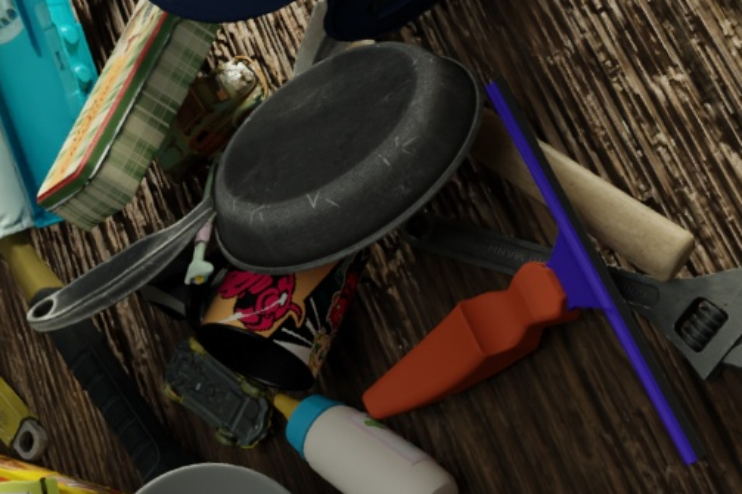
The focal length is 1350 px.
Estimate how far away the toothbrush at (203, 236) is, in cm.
94.5
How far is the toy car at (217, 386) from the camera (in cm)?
96.4
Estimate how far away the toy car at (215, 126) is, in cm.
99.8
